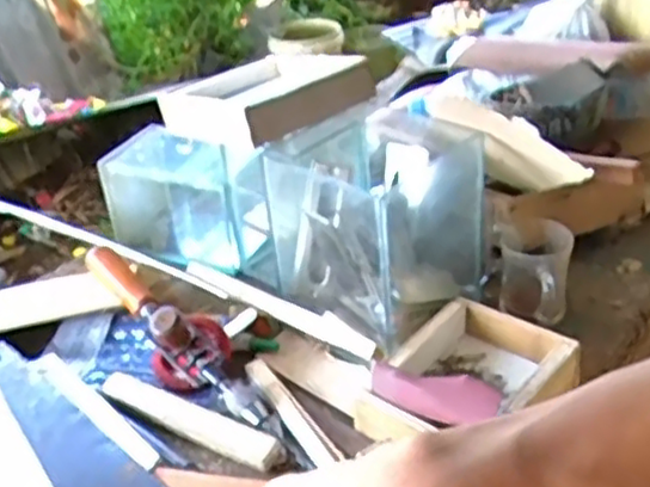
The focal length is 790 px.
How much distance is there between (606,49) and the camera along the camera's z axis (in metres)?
1.01

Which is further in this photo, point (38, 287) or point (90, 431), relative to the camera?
point (38, 287)

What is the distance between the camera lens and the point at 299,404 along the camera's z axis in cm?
71.3

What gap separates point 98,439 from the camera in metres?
0.69

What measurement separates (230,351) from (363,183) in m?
0.25

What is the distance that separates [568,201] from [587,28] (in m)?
0.39

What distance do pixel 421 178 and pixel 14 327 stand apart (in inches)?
18.61

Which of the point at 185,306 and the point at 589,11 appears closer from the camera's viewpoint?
the point at 185,306

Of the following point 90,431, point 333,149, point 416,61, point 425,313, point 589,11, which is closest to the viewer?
point 90,431

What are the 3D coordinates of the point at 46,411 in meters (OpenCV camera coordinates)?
(-0.253, 0.153, 0.720)

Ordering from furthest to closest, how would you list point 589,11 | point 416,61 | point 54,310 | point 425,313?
point 416,61 > point 589,11 > point 54,310 > point 425,313

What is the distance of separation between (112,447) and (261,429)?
0.13m

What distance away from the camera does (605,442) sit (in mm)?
297

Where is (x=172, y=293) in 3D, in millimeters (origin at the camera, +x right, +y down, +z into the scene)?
(-173, 56, 899)

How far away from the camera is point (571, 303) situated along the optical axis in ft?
2.70

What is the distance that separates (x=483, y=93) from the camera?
1107mm

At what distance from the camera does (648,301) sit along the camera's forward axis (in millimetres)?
834

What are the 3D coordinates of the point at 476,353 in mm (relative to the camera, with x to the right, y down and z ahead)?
(145, 106, 754)

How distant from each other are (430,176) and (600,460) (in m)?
0.55

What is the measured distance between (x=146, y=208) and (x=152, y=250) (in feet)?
0.24

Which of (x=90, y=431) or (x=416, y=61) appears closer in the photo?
(x=90, y=431)

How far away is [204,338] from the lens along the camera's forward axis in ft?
2.55

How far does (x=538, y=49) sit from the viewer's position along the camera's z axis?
1046 mm
